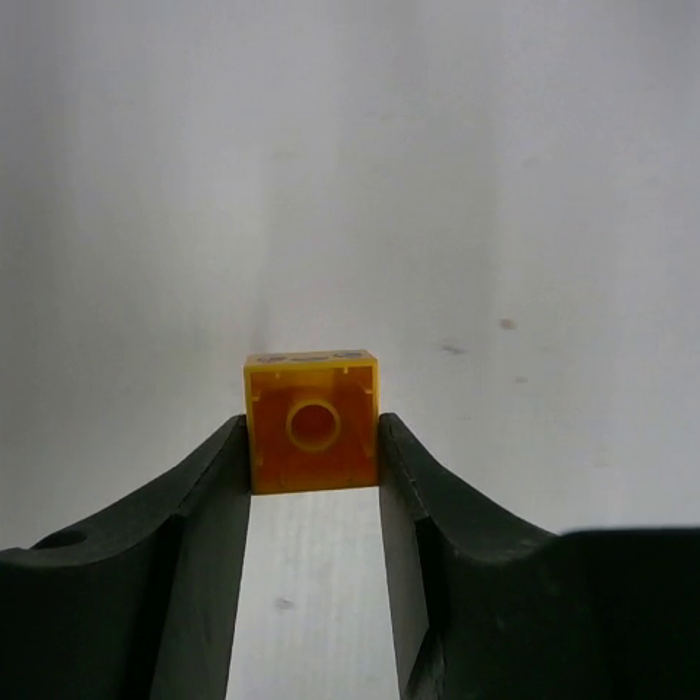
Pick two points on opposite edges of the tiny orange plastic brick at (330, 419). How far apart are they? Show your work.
Actual span ≈ 3.1 cm
Endpoints: (248, 425), (377, 416)
Span in pixels = sqrt((377 - 248)^2 + (425 - 416)^2) = 129 px
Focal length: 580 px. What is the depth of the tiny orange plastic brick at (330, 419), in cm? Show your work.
Distance = focal length * actual span / span in pixels = 580 * 3.1 / 129 = 13.9 cm
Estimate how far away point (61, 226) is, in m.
0.197
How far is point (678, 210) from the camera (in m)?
0.266
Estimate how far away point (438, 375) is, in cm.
23.5
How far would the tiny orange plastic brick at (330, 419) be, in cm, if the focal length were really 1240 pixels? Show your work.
Distance = focal length * actual span / span in pixels = 1240 * 3.1 / 129 = 29.8 cm
